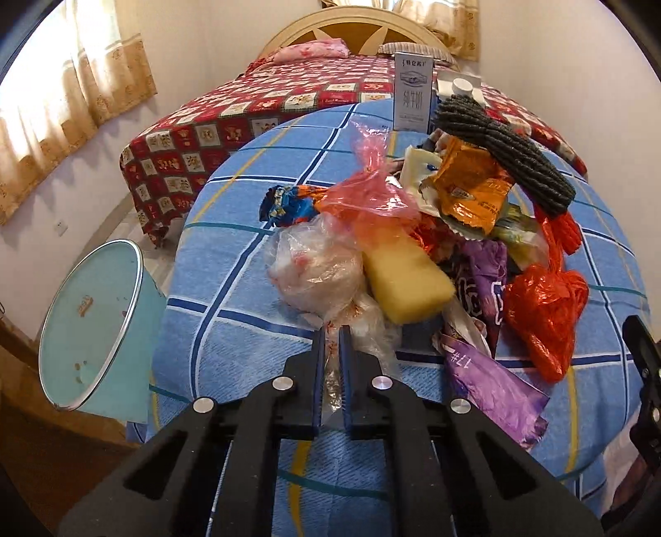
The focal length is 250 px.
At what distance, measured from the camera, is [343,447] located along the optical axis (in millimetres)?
97

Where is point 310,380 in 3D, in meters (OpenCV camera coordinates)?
(-0.007, 0.037, 0.082)

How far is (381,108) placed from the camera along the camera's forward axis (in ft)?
1.285

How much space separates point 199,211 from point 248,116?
20.17 inches

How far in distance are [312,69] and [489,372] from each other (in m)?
1.472

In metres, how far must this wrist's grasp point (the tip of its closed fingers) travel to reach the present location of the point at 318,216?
0.066

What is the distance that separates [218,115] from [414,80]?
0.569 meters

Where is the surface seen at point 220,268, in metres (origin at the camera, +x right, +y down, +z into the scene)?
(-0.081, -0.002, 0.175)

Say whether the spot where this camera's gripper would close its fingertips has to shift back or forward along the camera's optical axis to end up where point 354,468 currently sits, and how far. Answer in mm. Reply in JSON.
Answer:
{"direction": "back", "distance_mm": 40}

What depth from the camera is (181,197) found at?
2.813ft

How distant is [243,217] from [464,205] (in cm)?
17.6

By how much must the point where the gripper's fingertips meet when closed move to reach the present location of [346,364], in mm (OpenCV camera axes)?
(6, 0, -40)

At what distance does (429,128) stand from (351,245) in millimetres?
315

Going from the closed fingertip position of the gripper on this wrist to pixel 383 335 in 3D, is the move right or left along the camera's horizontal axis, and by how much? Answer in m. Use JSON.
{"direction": "right", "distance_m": 0.026}

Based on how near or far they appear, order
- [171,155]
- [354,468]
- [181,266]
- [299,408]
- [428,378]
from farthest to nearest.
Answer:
[171,155] > [181,266] > [428,378] > [354,468] > [299,408]

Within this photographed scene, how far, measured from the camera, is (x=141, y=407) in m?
0.180

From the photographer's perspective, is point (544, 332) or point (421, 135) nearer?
point (544, 332)

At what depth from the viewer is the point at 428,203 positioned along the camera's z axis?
0.106 meters

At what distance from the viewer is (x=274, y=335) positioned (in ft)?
0.459

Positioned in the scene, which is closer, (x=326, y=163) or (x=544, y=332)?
(x=544, y=332)

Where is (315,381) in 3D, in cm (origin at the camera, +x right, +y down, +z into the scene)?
(-0.5, 3.7, 8.2)

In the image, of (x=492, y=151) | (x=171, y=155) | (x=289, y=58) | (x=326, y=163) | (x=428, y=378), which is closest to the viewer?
(x=428, y=378)

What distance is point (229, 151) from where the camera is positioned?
0.675m

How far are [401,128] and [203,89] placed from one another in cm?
269.9

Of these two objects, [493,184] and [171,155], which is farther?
[171,155]

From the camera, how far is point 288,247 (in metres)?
0.129

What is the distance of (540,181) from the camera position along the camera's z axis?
119mm
